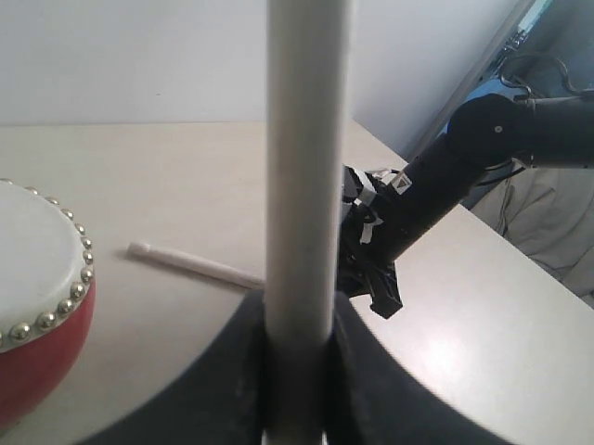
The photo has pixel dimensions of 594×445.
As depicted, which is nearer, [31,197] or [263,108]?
[31,197]

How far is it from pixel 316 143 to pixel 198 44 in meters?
0.581

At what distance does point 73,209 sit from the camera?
0.440 meters

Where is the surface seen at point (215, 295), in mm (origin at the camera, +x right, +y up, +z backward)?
(-76, -89, -434)

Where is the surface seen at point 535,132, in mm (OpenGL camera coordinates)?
(194, 56, -372)

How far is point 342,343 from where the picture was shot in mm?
88

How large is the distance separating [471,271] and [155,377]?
0.536 m

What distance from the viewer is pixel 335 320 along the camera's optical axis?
0.097 meters

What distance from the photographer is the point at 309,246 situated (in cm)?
7.9

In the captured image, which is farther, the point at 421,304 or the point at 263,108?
the point at 263,108

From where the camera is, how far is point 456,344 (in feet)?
1.790

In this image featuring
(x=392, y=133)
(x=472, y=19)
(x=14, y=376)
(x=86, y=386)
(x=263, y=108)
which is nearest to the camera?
(x=14, y=376)

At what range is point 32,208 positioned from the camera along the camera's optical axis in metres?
0.270

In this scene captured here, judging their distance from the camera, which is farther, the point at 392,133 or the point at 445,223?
the point at 392,133

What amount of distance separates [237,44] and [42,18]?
264mm

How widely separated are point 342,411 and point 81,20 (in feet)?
1.670

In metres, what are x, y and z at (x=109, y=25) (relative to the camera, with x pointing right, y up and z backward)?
(-0.201, 0.191, -0.500)

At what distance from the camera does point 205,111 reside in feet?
2.293

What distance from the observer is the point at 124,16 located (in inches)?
19.85

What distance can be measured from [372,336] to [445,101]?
1.383 m

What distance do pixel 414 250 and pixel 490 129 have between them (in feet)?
1.087

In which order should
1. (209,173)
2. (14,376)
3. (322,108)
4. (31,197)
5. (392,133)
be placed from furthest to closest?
(392,133)
(209,173)
(31,197)
(14,376)
(322,108)

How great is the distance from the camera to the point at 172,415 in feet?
0.210
